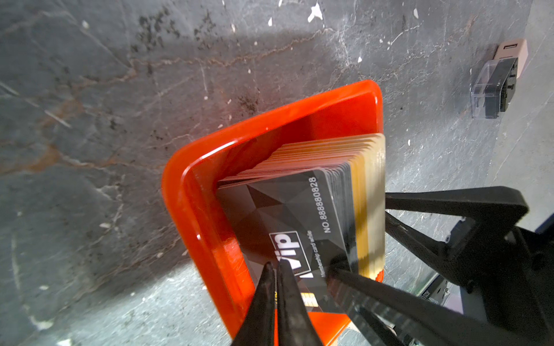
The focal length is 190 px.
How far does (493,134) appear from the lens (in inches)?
14.90

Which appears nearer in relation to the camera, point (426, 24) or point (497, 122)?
point (426, 24)

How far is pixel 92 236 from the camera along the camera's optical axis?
0.077m

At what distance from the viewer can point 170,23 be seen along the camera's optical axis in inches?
3.01

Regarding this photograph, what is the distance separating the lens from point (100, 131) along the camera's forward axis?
0.072 meters

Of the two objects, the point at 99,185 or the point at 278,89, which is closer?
the point at 99,185

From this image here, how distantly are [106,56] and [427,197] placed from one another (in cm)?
17.0

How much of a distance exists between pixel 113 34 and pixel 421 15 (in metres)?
0.221

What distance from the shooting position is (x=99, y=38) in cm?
6.7

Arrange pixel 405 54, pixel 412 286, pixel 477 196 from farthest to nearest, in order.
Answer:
pixel 412 286 > pixel 405 54 > pixel 477 196

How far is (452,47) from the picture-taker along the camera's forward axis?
0.208 metres

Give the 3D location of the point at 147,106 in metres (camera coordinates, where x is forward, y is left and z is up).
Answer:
(0.078, 0.052, 0.022)

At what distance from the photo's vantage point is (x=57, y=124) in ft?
0.217

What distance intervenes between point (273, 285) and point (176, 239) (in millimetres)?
51

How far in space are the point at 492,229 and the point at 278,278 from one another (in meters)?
0.124

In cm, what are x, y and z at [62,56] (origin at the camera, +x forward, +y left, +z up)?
(6.3, 7.0, 3.3)

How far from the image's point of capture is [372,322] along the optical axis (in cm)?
8.8

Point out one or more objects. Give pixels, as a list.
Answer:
- orange-red tray (192, 215)
